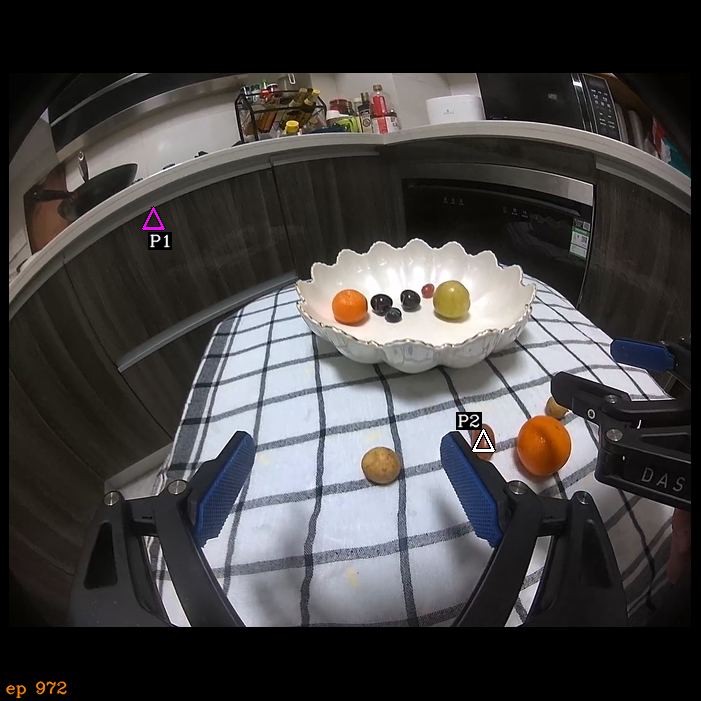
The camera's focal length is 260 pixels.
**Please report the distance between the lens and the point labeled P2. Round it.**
17 cm

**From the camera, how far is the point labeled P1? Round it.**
42 cm

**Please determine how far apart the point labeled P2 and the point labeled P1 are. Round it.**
72 cm

